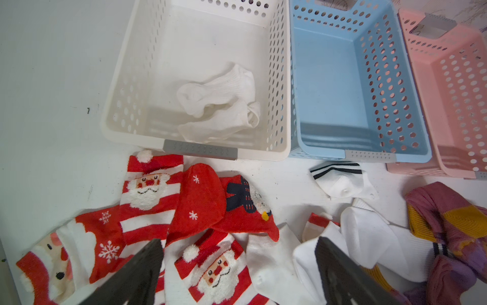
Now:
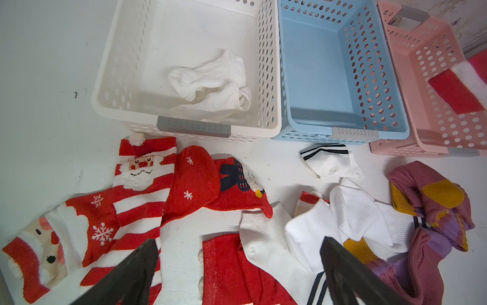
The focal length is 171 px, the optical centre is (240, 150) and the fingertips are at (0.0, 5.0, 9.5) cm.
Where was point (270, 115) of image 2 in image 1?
[279, 135]
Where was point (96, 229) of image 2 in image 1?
[102, 247]
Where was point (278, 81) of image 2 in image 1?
[288, 99]
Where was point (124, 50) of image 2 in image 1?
[134, 70]
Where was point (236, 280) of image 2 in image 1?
out of view
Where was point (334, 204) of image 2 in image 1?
[345, 228]
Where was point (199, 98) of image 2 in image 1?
[207, 114]
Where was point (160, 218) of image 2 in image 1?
[164, 239]
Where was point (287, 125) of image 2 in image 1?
[297, 147]
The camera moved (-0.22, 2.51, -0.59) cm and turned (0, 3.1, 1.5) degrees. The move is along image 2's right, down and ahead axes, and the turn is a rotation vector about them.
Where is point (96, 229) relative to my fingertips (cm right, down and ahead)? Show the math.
In image 1: (102, 247)
Lens distortion: small
With the camera's turn undone = (102, 247) rotated by (0, -3.1, -1.5) degrees = (89, 255)
Shift in y = 255 − 229 = 26 px
Pixels from centre = 255 − 150 = 105 px
Depth = (focal length × move down − pixels from centre × move ahead) ÷ shift = (171 × 2.51 − 105 × (-0.59)) ÷ 26 = (429.21 − (-61.95)) ÷ 26 = 491.16 ÷ 26 = 18.9 cm
Right of the camera ≈ -16.0 cm
Down from the camera ≈ 8.2 cm
From the fingertips = (right, down, depth) − fingertips = (-16.0, 8.2, 18.9) − (0.0, 5.0, 9.5) = (-16.0, 3.2, 9.4) cm
If I closed now, would that point be between the fingertips? no
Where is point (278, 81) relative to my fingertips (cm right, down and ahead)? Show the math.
In image 1: (288, 99)
Lens distortion: small
With the camera's turn undone = (288, 99) rotated by (0, -3.1, -1.5) degrees = (277, 99)
Shift in y = 99 − 81 = 18 px
Pixels from centre = 99 − 150 = -51 px
Depth = (focal length × move down − pixels from centre × move ahead) ÷ shift = (171 × 2.51 − (-51) × (-0.59)) ÷ 18 = (429.21 − 30.09) ÷ 18 = 399.12 ÷ 18 = 22.2 cm
Right of the camera ≈ 5.0 cm
Down from the camera ≈ -8.4 cm
From the fingertips = (right, down, depth) − fingertips = (5.0, -8.4, 22.2) − (0.0, 5.0, 9.5) = (5.0, -13.4, 12.7) cm
If I closed now, would that point be between the fingertips? no
